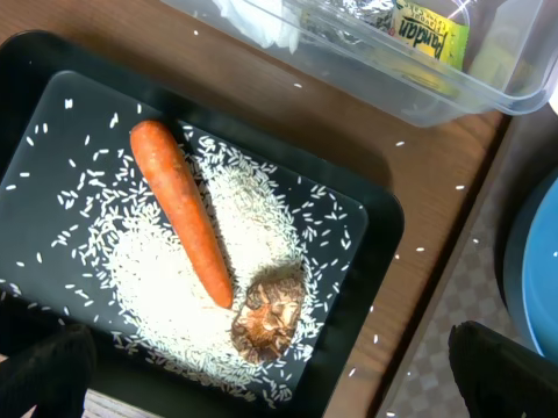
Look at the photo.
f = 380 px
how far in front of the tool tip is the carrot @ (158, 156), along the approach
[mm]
160 millimetres

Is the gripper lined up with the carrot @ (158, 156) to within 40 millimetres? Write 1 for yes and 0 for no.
0

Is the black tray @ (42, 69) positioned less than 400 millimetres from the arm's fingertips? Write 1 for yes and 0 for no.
1

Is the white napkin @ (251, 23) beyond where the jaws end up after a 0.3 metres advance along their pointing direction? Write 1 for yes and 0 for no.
0

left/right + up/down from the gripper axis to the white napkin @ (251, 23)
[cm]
1.4 centimetres to the left, then 7.3 centimetres up

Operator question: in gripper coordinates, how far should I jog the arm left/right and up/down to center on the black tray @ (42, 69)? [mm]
155 millimetres to the left, then 47 millimetres up

